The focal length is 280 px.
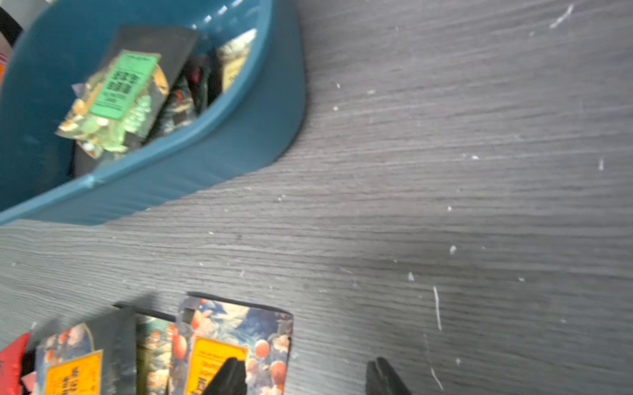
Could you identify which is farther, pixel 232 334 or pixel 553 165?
pixel 232 334

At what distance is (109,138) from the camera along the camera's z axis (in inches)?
6.64

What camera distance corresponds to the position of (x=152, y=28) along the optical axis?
0.185 meters

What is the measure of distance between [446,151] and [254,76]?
93 millimetres

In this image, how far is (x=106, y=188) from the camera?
0.155 meters

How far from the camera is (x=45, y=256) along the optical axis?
0.258 meters

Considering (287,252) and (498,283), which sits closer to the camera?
(498,283)

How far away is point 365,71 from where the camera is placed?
0.545 ft

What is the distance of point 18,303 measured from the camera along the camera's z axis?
25.6cm

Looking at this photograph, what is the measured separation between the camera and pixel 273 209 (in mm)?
168

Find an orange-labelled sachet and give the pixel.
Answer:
[262,339]

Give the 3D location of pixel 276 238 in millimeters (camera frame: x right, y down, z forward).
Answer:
(-23, 23, 162)

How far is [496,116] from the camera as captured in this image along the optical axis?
13.2 cm

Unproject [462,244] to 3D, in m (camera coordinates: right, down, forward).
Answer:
(0.064, 0.020, 0.123)

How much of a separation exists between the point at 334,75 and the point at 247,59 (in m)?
0.075

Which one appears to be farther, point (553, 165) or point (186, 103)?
point (186, 103)

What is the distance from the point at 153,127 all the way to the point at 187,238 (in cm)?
6.9

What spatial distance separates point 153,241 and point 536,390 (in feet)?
0.750
